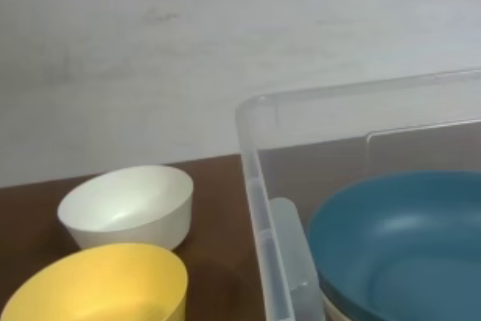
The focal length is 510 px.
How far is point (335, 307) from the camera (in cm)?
27.9
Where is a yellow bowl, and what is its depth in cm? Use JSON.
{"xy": [92, 317], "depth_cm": 37.3}
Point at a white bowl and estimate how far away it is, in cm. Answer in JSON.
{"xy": [126, 206], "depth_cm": 49.9}
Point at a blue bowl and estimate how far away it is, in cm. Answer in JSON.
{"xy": [466, 257], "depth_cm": 36.5}
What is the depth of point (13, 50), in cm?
55.0
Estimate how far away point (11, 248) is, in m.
0.49
